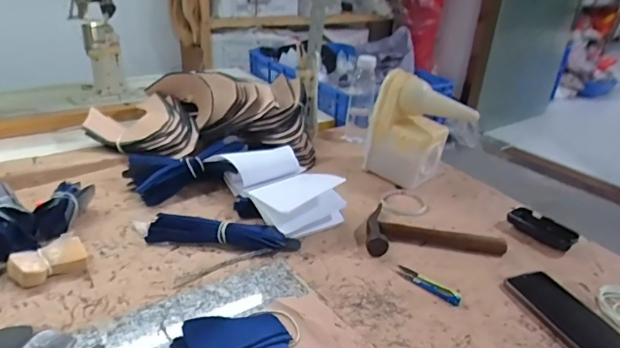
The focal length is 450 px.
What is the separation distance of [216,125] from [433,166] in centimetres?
44.4

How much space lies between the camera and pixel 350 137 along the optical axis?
1072 millimetres

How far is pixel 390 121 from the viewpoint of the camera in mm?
852

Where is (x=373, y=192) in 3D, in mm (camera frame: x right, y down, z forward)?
(127, 37, 897)

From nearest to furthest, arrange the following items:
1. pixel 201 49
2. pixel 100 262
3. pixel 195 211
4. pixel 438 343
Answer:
pixel 438 343
pixel 100 262
pixel 195 211
pixel 201 49

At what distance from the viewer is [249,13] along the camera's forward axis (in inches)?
94.01

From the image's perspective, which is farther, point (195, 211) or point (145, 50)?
point (145, 50)

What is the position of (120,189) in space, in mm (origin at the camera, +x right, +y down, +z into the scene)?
(-334, 27, 797)

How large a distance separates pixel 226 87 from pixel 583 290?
2.362 feet

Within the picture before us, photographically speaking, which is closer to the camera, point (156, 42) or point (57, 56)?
point (57, 56)

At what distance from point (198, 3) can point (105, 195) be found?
5.662ft

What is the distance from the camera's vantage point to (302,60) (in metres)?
1.029

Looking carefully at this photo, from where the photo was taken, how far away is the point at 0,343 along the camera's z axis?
0.467 m

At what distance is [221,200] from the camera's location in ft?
2.613

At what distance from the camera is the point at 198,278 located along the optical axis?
0.617 metres

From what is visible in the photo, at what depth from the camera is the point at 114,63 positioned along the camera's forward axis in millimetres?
1087

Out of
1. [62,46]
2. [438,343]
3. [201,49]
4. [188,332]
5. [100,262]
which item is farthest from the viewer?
[201,49]

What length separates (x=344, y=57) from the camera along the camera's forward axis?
5.485 feet

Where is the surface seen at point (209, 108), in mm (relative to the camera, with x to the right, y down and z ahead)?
(-203, -133, 908)

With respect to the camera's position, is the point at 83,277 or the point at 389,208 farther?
the point at 389,208

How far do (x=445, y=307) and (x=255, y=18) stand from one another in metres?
2.040

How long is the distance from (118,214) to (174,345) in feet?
1.032

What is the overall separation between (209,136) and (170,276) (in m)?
0.345
